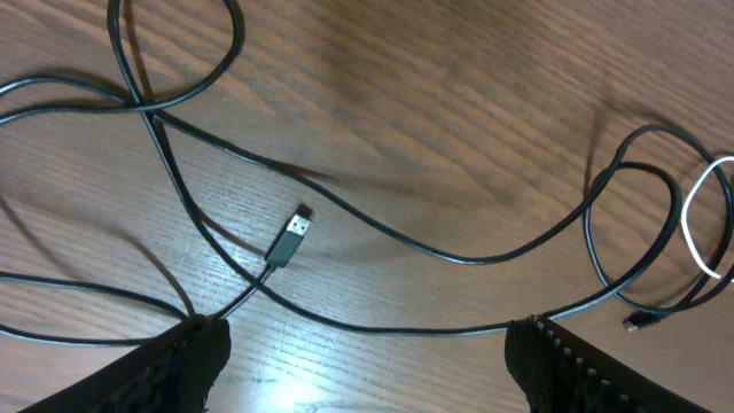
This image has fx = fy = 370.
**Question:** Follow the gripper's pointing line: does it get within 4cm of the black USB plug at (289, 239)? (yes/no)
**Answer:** no

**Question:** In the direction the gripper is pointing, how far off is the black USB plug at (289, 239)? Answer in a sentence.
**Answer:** The approach depth from the fingertips to the black USB plug at (289, 239) is about 5.5in.

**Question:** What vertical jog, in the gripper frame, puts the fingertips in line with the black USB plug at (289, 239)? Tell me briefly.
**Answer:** Go 2.1in down.

